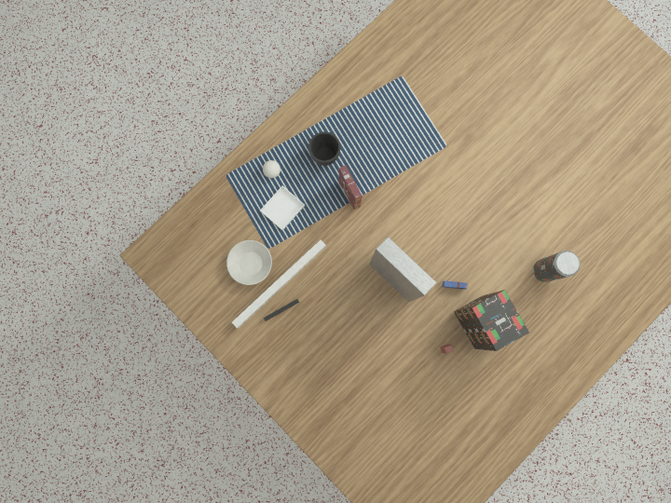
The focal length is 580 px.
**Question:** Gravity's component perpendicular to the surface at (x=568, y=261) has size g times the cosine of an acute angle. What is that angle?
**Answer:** about 0°

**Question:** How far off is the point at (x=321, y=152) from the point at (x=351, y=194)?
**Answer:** about 164 mm

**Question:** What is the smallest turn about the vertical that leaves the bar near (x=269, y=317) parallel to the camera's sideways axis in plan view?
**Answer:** about 30°

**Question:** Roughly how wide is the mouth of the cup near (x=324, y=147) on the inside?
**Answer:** about 62 mm

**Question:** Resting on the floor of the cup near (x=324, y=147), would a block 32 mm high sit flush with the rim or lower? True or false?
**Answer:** true

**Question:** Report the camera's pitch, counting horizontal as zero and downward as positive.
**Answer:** about 82°

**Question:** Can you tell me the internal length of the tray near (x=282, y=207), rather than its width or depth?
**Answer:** about 72 mm

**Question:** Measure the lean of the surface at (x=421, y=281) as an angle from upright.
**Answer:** about 90°

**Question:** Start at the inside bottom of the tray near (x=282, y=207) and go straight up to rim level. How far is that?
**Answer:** about 8 mm

